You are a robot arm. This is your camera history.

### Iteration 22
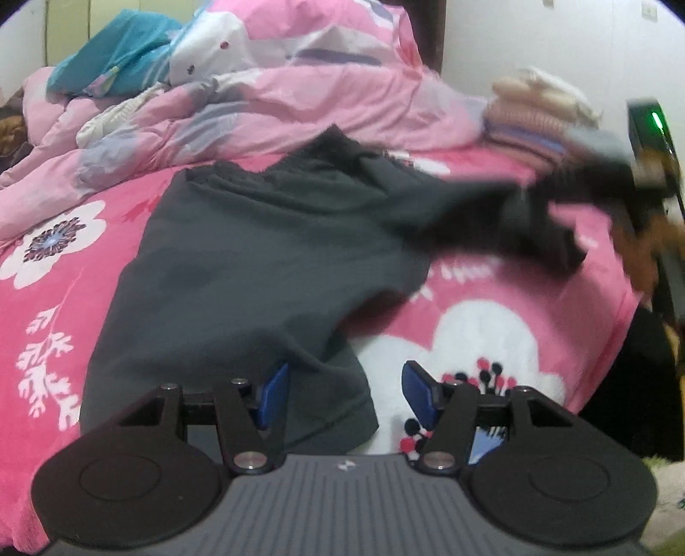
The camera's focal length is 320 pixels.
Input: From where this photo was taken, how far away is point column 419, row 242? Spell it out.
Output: three hundred six millimetres
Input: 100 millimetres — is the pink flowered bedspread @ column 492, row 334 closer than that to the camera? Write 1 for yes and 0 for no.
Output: 0
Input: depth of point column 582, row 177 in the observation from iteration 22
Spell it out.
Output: one hundred seventy-four millimetres

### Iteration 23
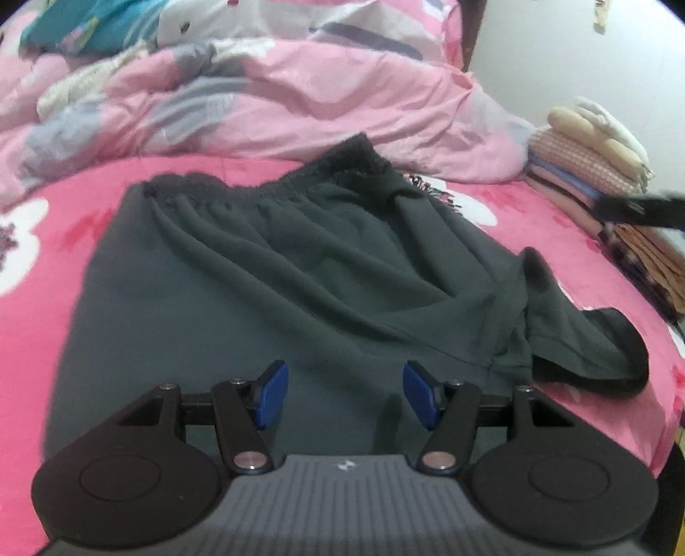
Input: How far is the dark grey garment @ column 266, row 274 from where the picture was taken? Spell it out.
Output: two hundred twenty-four millimetres
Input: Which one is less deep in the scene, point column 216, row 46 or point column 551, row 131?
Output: point column 216, row 46

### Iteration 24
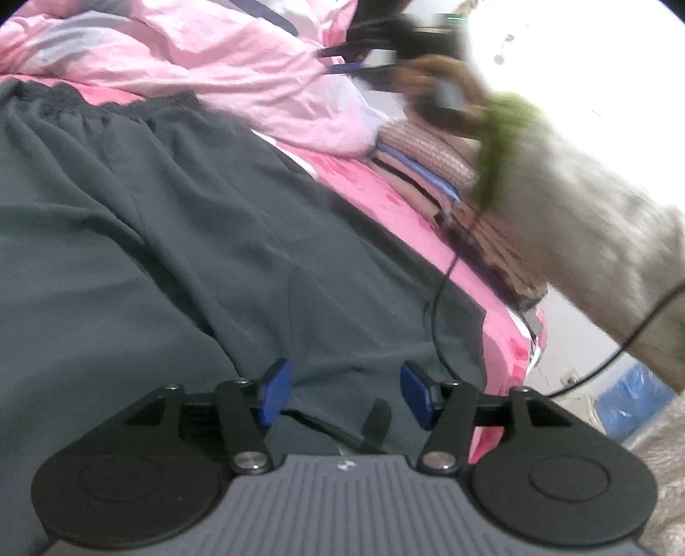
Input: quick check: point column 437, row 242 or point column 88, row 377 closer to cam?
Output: point column 88, row 377
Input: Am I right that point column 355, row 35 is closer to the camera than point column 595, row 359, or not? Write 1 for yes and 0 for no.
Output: 1
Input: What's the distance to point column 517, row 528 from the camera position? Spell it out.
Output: thirty-nine millimetres
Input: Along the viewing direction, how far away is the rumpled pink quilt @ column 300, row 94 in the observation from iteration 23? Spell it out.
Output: four hundred twenty-four millimetres
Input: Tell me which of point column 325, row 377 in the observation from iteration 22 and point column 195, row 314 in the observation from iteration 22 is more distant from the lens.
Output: point column 195, row 314 in the observation from iteration 22
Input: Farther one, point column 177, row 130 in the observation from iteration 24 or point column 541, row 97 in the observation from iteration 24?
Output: point column 541, row 97 in the observation from iteration 24
